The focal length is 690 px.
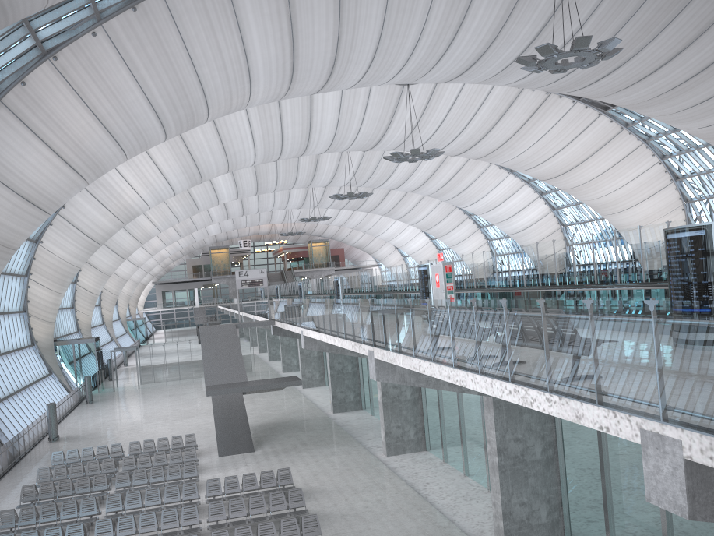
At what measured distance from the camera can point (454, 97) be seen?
156 ft

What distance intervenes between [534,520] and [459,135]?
3938 cm

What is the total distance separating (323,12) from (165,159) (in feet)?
66.4

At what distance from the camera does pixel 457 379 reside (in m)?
10.5

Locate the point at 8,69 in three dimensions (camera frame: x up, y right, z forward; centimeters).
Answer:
(664, -1169, 2350)

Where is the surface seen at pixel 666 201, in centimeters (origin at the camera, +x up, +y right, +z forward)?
(531, 2466, 5465)

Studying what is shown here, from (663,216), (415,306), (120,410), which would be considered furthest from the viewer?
(663,216)

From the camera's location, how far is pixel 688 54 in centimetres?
3412

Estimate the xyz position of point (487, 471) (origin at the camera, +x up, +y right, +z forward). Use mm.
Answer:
(-6068, 3875, 20408)

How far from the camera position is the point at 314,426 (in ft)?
105

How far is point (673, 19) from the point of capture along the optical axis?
105 ft

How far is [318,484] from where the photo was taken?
22.4 metres

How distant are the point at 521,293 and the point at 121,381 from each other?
46.9 metres

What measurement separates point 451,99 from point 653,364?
4382 centimetres

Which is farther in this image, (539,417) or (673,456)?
(539,417)

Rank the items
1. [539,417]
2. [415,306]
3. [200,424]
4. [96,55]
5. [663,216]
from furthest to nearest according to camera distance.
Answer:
[663,216], [200,424], [96,55], [539,417], [415,306]

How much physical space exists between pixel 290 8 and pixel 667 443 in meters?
24.9

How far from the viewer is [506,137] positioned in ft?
171

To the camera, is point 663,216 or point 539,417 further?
point 663,216

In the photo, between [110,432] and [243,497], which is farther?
[110,432]

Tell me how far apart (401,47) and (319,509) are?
68.9 feet

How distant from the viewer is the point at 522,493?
1601cm

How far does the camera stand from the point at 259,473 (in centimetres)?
2447
